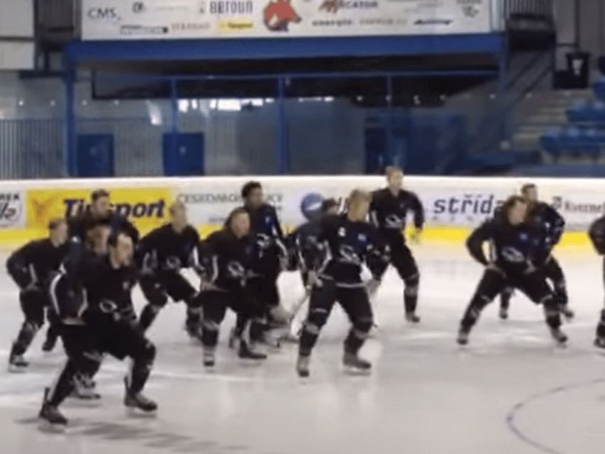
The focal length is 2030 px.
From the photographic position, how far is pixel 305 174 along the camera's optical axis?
35408mm

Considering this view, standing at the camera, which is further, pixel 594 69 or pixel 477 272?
pixel 594 69

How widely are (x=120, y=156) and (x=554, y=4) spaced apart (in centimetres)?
924

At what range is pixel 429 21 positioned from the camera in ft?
123

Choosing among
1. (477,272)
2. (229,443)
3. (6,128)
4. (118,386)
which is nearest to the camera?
(229,443)

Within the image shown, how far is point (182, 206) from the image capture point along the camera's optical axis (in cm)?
1795

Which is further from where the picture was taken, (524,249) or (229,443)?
(524,249)

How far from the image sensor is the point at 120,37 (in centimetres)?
3898

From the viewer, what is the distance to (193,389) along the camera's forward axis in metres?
15.9

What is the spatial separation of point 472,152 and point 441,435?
2183cm

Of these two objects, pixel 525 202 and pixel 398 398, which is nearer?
pixel 398 398

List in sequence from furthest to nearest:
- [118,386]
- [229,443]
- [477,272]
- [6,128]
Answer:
[6,128], [477,272], [118,386], [229,443]

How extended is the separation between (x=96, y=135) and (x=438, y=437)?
2271 centimetres

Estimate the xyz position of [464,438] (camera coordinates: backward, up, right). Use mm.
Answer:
(-13357, -1395, 1065)

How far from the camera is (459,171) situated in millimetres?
34973

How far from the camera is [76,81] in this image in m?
38.7

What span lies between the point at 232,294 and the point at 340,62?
2300 centimetres

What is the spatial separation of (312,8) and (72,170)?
19.7ft

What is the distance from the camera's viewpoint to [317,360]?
1756 cm

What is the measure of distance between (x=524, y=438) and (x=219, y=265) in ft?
14.6

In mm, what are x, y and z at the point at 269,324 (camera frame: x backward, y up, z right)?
(-17988, -864, -289)

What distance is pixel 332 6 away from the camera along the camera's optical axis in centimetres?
3809

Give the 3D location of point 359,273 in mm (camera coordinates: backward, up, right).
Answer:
(-16168, -370, 458)
